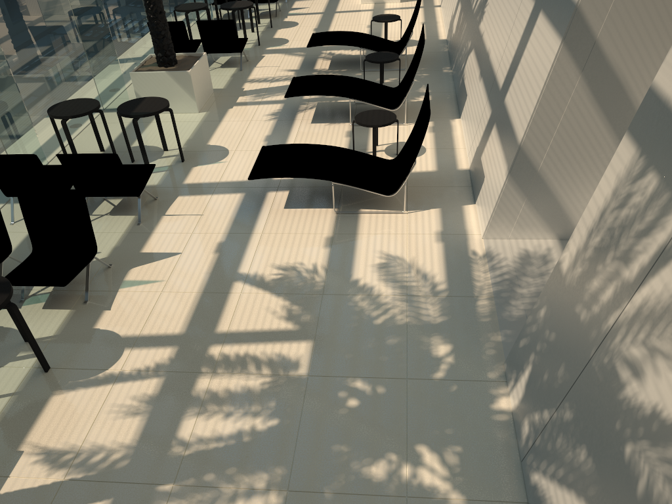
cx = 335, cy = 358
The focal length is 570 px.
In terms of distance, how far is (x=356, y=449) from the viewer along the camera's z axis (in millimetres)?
4207

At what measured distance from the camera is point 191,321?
541 centimetres

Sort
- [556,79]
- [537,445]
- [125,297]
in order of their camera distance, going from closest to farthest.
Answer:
[537,445] < [556,79] < [125,297]

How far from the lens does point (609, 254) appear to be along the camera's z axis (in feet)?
11.0

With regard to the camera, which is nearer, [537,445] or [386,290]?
[537,445]

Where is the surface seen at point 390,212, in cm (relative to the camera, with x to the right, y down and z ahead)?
(64, -171, 669)

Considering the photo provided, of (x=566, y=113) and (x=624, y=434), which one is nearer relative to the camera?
(x=624, y=434)

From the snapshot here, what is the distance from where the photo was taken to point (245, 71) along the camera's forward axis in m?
10.9

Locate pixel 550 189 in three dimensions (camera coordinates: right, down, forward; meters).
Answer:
(2.16, -1.69, 5.75)

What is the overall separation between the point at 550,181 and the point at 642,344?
133 inches

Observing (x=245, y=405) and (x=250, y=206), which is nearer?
(x=245, y=405)

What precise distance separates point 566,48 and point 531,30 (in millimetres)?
1126

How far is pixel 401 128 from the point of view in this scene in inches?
336

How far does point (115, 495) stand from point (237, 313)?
210 cm

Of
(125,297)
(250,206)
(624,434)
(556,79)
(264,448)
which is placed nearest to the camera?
(624,434)

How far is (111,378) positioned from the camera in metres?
4.88

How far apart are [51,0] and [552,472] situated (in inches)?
364

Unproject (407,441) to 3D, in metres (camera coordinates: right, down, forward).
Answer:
(0.53, 0.62, 4.24)

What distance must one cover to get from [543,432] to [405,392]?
118cm

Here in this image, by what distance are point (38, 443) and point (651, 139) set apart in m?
4.59

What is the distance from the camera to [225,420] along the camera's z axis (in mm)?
4478

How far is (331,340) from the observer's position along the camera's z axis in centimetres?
510

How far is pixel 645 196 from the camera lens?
307 cm
